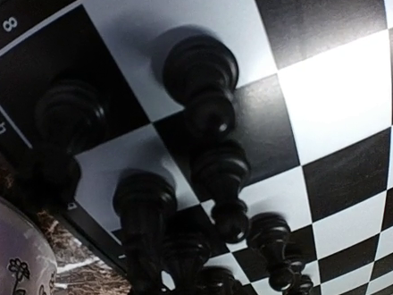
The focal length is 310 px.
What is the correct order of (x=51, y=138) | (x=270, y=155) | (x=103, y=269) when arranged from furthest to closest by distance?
(x=103, y=269) → (x=270, y=155) → (x=51, y=138)

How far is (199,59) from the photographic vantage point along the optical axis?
56 millimetres

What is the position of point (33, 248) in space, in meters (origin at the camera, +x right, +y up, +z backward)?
(-0.061, -0.039, -0.101)

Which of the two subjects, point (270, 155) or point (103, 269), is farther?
point (103, 269)

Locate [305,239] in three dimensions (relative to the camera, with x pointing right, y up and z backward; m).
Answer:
(0.043, -0.036, -0.111)

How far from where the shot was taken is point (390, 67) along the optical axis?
0.068 m

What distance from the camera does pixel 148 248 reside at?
66 millimetres

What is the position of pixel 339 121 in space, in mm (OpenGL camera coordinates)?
(39, 7, -77)

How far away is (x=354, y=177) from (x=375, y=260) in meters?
0.081

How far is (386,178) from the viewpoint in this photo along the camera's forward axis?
95 millimetres

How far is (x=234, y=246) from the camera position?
107mm

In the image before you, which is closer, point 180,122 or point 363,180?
point 180,122

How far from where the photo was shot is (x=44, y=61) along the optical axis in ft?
0.193

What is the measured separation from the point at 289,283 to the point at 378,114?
0.184ft

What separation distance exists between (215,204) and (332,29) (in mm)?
48

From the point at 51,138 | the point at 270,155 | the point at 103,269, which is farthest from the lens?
the point at 103,269

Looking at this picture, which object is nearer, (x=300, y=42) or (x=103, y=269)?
(x=300, y=42)

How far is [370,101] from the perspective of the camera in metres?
0.074

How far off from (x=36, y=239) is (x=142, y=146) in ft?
0.223

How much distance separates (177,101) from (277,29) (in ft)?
0.087

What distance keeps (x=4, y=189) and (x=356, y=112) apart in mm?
124

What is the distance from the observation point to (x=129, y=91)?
0.066m

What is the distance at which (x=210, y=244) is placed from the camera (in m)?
0.105
